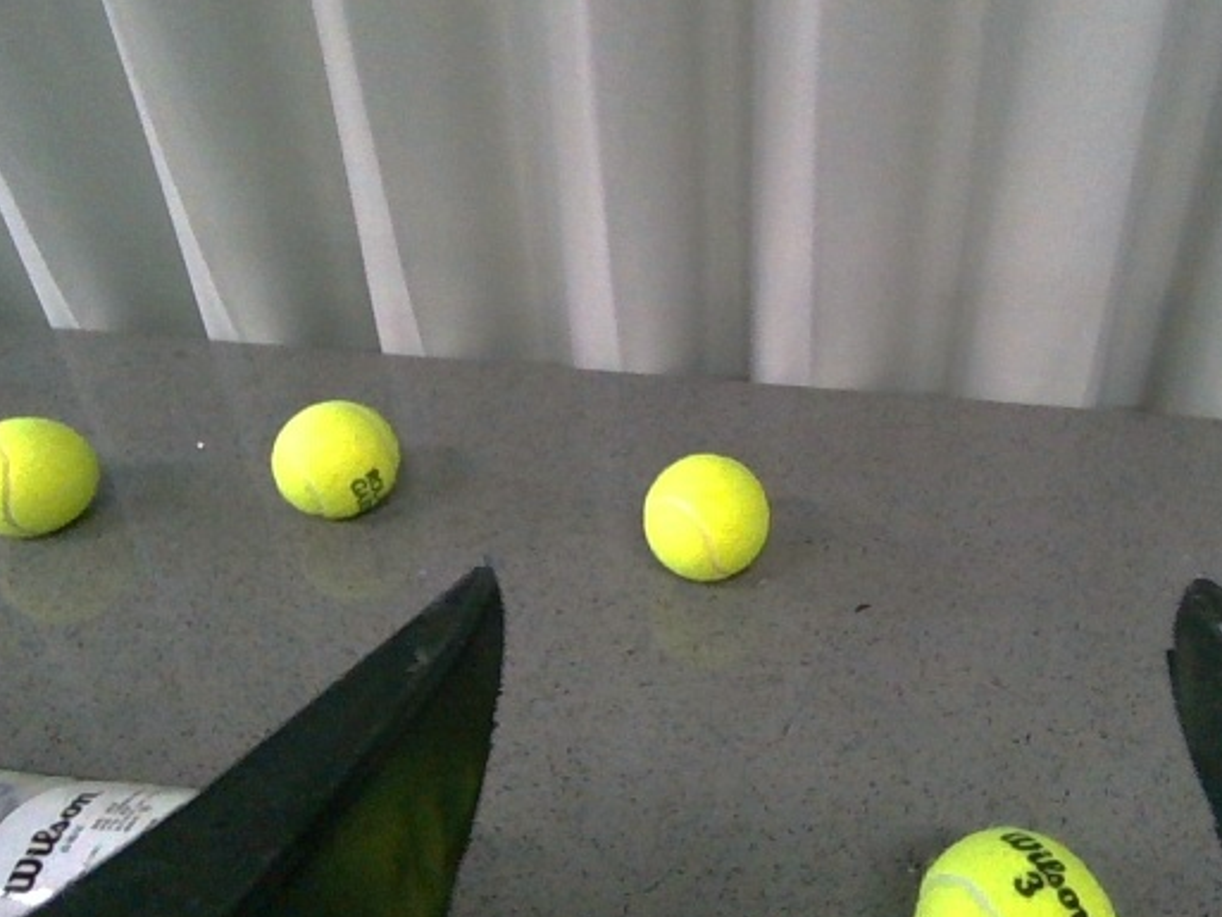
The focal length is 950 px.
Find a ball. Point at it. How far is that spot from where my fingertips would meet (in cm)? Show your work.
Where the fingertips would meet: pixel (818, 601), depth ~ 10.0 cm
Ball: pixel (703, 508), depth ~ 50.0 cm
Forward = object depth - fingertip depth = 50.0 - 10.0 = 40.0 cm
Right of the fingertips ~ -2.9 cm
Down from the fingertips ~ 4.1 cm
Distance = sqrt(forward**2 + right**2 + down**2) = sqrt(40.0**2 + (-2.9)**2 + 4.1**2) = 40.3 cm
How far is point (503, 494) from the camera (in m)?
0.598
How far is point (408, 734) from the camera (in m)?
0.081
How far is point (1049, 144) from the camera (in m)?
0.613
